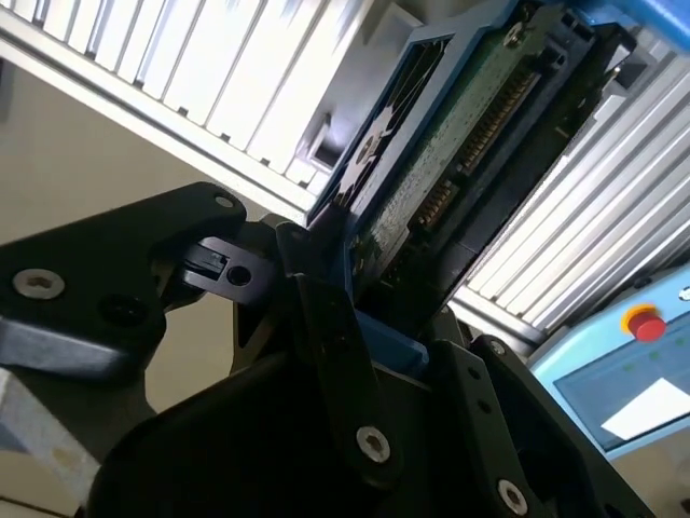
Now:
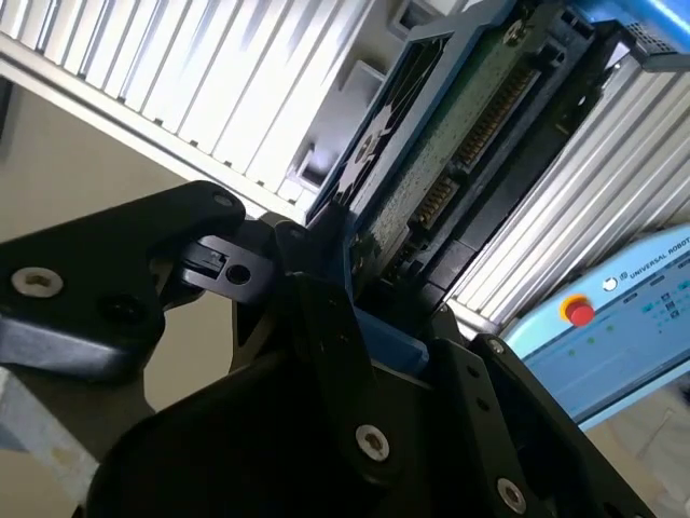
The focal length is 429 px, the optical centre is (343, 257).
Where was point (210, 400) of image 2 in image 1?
on the gripper
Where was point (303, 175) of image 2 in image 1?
[316, 155]
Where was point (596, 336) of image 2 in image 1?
[662, 350]
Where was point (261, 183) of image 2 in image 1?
[266, 162]
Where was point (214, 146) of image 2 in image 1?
[206, 116]
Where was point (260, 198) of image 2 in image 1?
[265, 180]
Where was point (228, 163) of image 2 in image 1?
[225, 137]
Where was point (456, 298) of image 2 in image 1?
[495, 300]
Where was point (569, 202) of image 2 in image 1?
[645, 191]
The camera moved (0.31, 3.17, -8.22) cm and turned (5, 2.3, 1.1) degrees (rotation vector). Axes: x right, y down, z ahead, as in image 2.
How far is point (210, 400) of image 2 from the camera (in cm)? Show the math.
Same point in image 1: it moves with the camera, so can't triangulate
Depth by eye ≈ 6.9 cm
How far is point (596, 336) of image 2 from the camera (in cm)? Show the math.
Same point in image 1: (662, 350)
Lens distortion: small
Corrected for the turn = (662, 350) rotated by (-5, -2.3, -1.1) degrees = (645, 381)
Shift in x = 645 − 596 = 49 px
Pixels from centre = 645 − 343 = 302 px
Depth = (focal length × move right − pixels from centre × move ahead) ÷ shift = (429 × 0.31 − 302 × (-8.22)) ÷ 49 = (132.99 − (-2482.44)) ÷ 49 = 2615.43 ÷ 49 = 53.4 cm
